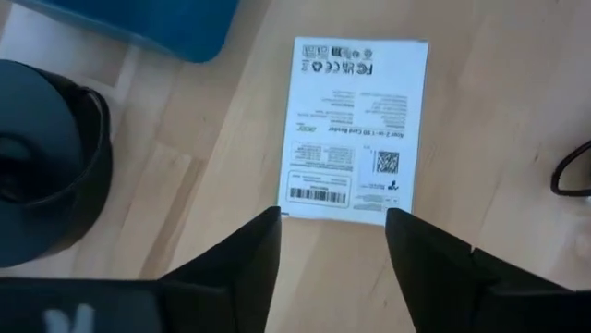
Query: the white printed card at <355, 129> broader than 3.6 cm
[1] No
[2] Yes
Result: 2
